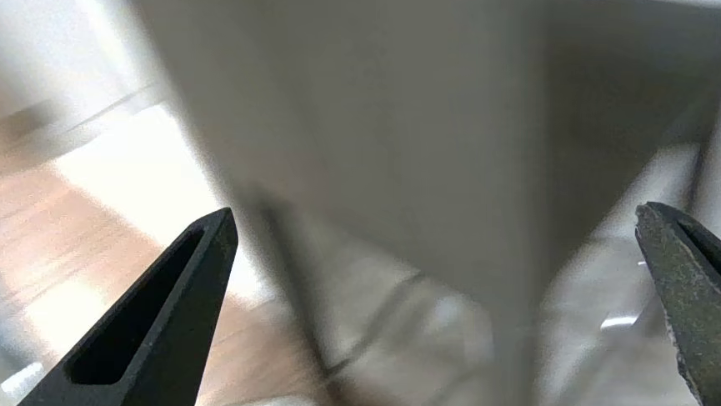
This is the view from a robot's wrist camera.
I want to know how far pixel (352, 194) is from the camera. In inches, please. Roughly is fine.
14 in
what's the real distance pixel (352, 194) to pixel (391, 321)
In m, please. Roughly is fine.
0.69 m
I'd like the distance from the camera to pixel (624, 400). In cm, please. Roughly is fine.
79 cm
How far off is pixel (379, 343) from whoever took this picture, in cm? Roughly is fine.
97 cm
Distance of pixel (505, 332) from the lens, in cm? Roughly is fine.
34 cm
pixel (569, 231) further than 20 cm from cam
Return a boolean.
True
